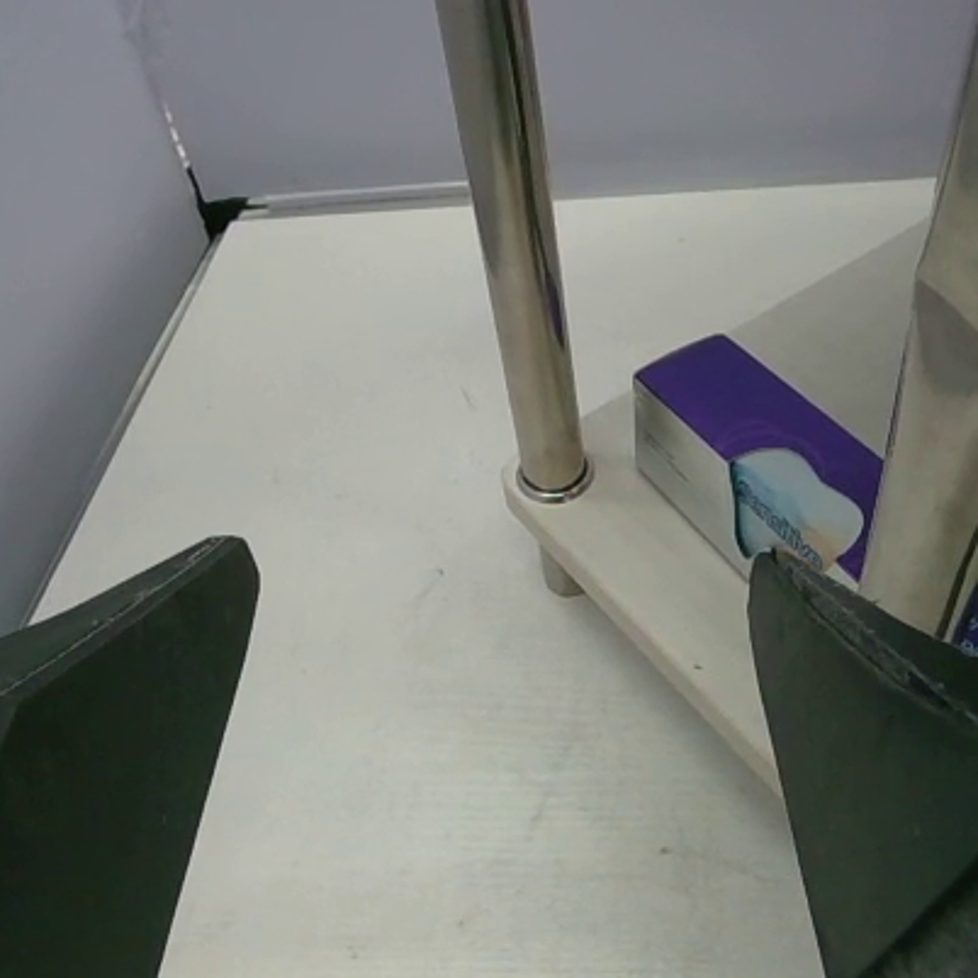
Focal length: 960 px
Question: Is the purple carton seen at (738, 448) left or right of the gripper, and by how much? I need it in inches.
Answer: 2.8 in right

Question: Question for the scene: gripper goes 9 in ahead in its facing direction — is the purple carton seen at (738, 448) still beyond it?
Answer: No

